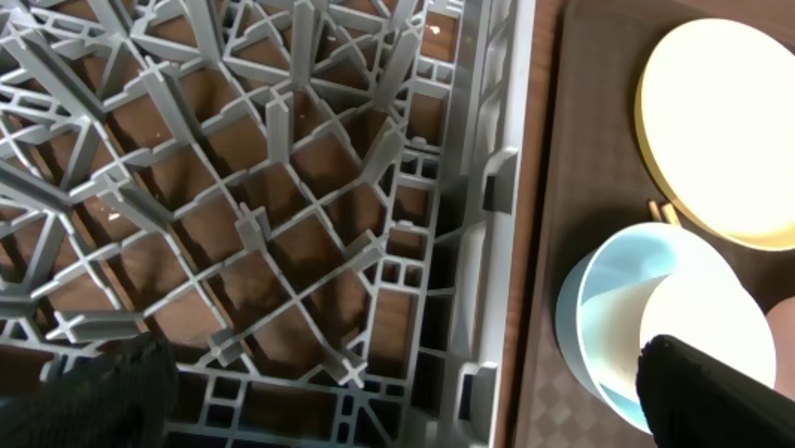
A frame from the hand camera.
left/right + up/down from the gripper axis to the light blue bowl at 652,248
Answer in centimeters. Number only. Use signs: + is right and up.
(15.8, -9.5)

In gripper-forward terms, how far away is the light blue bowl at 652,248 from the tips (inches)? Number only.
7.3

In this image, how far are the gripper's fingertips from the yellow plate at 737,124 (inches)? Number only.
15.9

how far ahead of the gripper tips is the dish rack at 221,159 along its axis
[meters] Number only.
0.196

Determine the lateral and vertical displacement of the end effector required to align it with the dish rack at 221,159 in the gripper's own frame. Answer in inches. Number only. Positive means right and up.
(-4.2, -1.5)

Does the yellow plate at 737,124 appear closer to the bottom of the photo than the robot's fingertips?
no

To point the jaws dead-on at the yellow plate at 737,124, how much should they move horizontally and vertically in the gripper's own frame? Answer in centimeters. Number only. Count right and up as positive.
(26.8, -5.0)

